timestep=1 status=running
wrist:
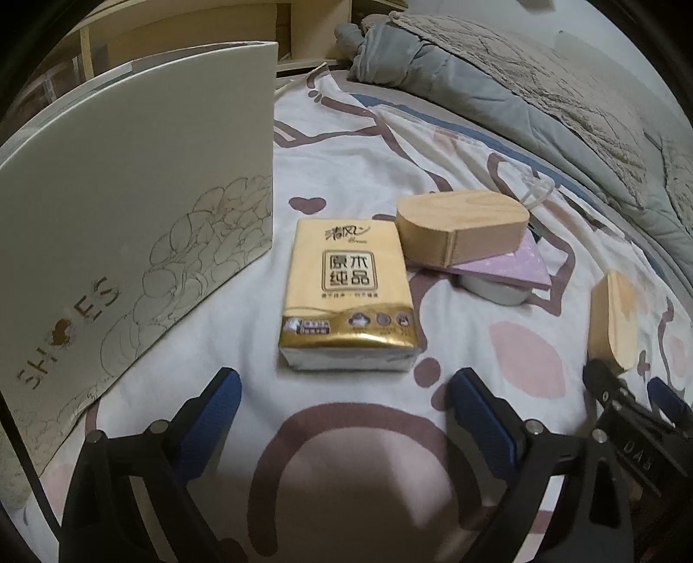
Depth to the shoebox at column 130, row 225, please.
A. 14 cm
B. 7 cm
B
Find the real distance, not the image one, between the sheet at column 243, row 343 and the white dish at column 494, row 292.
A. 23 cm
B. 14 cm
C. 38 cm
B
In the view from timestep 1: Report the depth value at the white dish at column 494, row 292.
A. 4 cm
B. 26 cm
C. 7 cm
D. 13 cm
D
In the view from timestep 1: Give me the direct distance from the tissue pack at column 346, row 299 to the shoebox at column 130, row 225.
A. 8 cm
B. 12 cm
A
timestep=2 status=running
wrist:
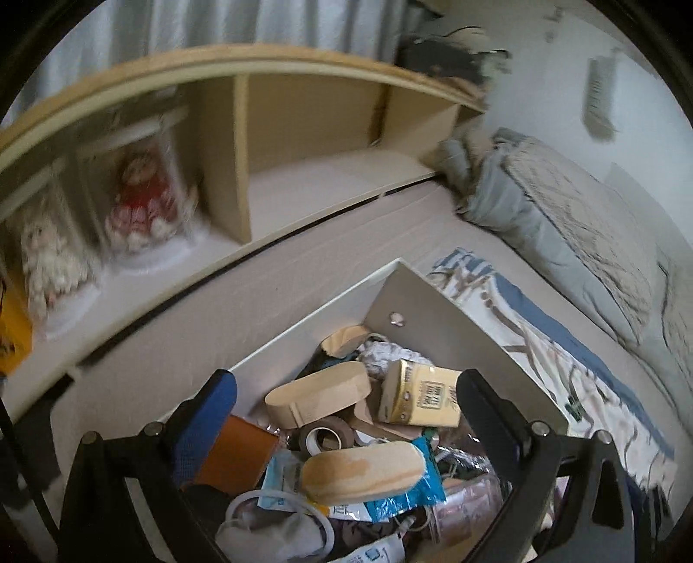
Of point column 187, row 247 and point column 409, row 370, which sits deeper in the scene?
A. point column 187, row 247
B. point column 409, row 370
A
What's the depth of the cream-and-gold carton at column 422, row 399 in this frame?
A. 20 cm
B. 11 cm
A
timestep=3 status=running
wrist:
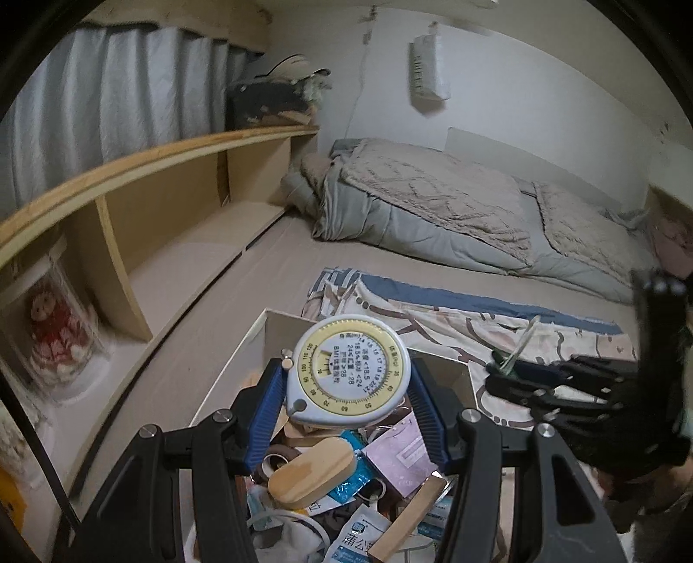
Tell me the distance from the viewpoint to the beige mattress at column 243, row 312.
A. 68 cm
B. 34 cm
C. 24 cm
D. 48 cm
D
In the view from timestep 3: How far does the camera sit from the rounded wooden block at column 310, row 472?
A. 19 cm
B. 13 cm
A
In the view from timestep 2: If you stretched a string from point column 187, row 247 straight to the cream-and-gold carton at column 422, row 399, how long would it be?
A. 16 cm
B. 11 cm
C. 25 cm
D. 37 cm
D
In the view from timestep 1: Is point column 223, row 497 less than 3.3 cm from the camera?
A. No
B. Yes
A
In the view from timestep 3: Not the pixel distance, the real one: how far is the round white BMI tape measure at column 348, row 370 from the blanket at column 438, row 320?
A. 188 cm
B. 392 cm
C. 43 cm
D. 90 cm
C
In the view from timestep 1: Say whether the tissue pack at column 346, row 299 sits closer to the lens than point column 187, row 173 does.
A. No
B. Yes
A
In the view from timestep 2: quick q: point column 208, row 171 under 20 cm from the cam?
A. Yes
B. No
B
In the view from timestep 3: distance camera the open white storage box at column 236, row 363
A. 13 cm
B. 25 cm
B
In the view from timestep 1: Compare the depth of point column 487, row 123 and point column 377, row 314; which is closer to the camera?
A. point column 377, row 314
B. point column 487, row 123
A
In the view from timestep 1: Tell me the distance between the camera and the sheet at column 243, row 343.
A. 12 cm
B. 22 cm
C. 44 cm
A
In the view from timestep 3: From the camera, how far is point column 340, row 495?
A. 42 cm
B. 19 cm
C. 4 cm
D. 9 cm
B
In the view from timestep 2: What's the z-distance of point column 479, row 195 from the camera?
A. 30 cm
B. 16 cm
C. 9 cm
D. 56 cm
D
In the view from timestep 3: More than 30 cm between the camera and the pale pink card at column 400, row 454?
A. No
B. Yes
A
